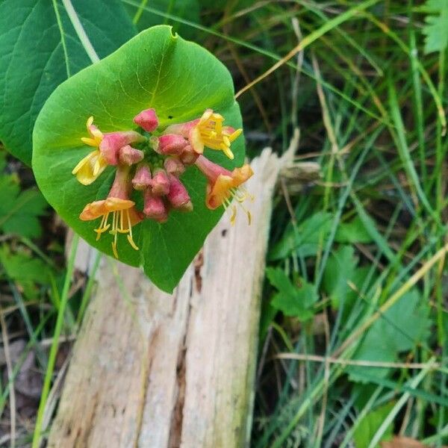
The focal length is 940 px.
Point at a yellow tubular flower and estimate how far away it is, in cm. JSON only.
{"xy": [225, 186], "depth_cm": 32.3}
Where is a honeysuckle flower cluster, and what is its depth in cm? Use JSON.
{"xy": [158, 172], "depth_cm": 32.7}
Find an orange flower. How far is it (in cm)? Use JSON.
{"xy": [115, 210], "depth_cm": 31.2}
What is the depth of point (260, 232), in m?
0.447
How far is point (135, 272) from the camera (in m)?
0.429
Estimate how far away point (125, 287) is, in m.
0.425
